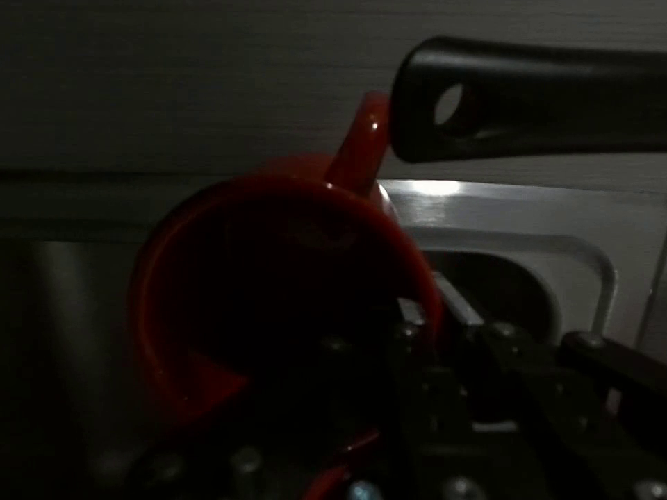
Which is nearer to the camera, would you say: the black pan handle located at column 572, row 101 or pixel column 290, row 44? The black pan handle located at column 572, row 101
The steel sink located at column 538, row 212 — depth? Approximately 22.6 cm
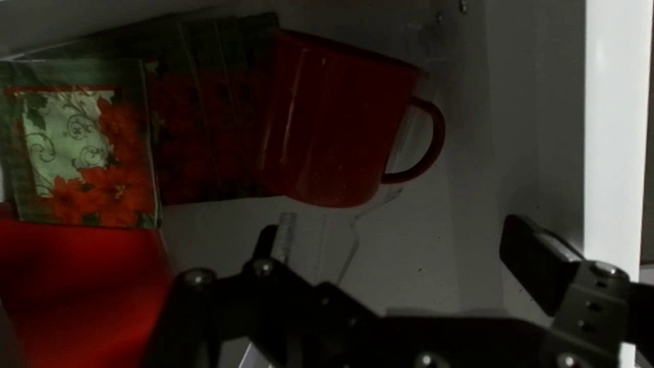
Which is nearer to the camera, would you say: the red mug located at column 340, row 122 or pixel column 15, row 26? The red mug located at column 340, row 122
Pixel column 323, row 151 — depth? Approximately 19.9 cm
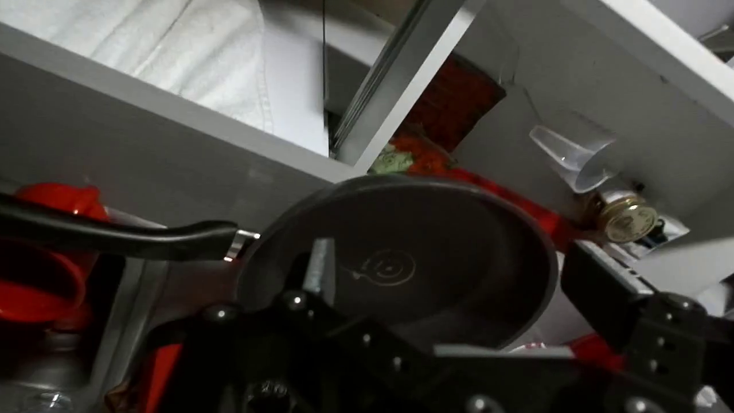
Which is nearer to the camera, would you say: pixel column 330, row 97 or pixel column 511, row 219? Pixel column 511, row 219
The red-orange cup located at column 34, row 304 — depth? Approximately 34.0 cm
